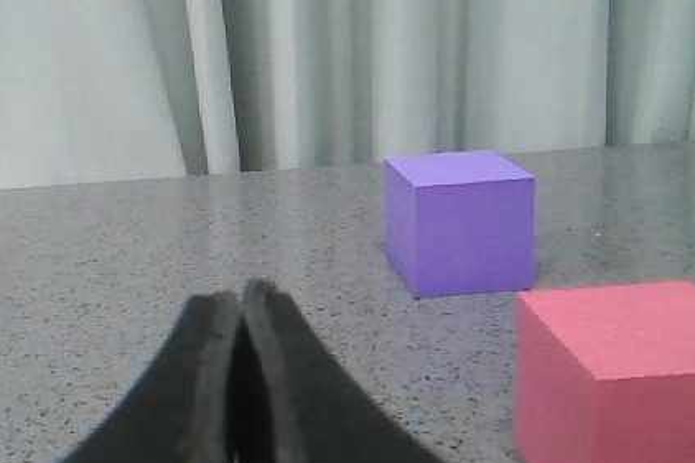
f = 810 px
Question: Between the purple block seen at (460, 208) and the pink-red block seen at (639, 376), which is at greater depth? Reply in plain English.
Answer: I'd go with the purple block.

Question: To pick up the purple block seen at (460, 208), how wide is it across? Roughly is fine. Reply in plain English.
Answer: Just about 3in.

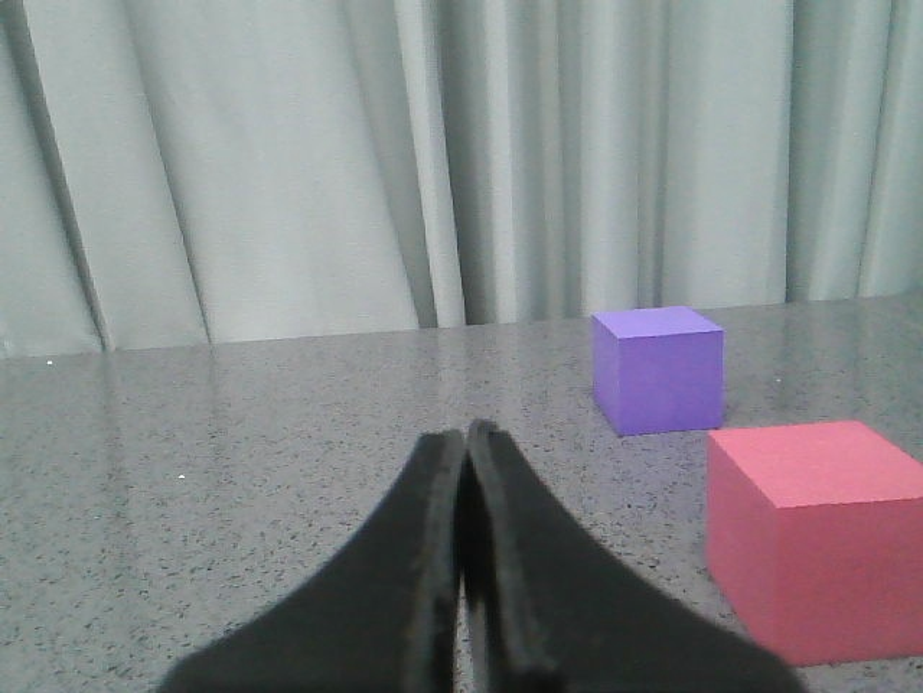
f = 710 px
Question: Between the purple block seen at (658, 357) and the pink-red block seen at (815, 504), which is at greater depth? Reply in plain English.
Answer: I'd go with the purple block.

